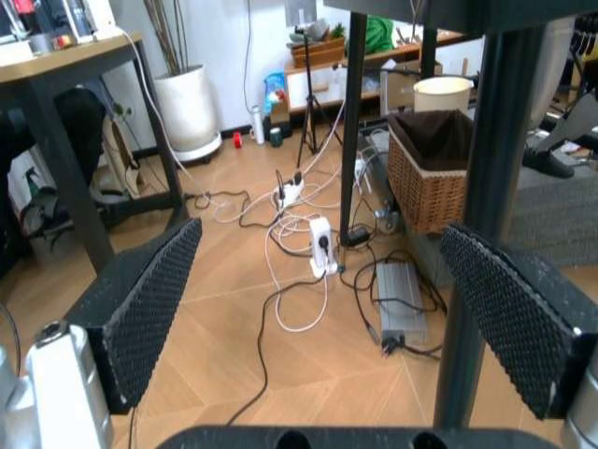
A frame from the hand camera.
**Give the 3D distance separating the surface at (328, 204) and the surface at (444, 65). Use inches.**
55.7 in

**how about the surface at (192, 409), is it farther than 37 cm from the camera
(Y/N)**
Y

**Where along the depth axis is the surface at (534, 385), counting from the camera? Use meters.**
0.078 m

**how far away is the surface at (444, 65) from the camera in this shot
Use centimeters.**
225.8 cm

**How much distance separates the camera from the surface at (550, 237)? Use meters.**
0.999 m

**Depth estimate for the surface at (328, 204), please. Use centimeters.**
157.8 cm

